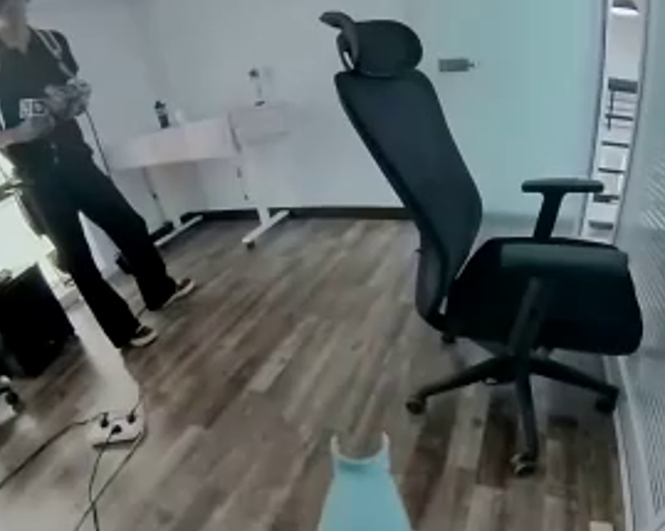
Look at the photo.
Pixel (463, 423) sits 1.062m from the camera.
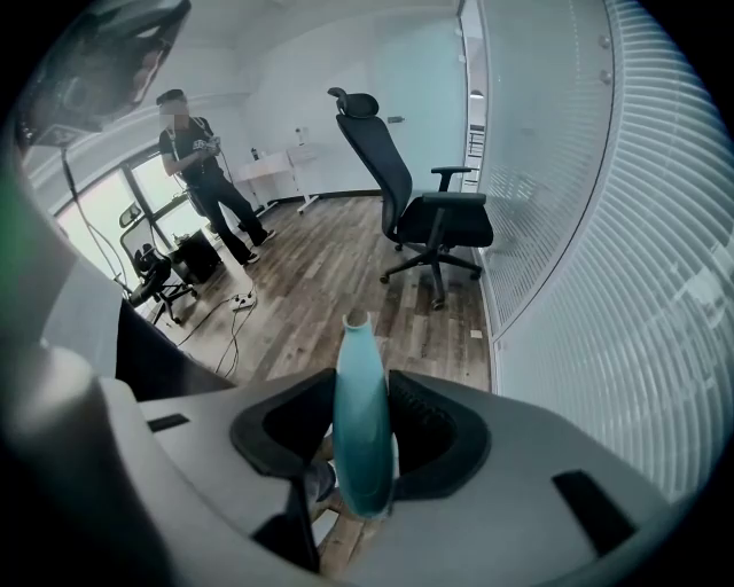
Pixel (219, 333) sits 1.080m from the camera.
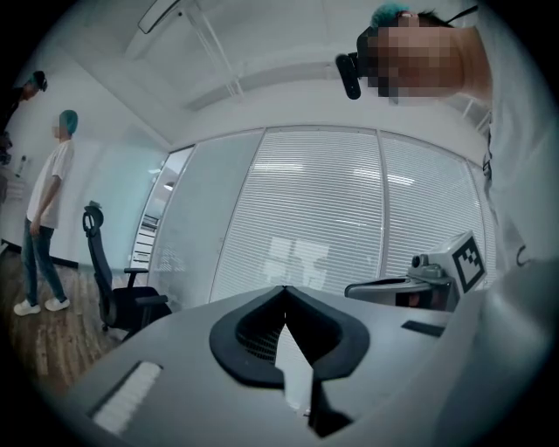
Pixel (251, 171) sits 1.145m from the camera.
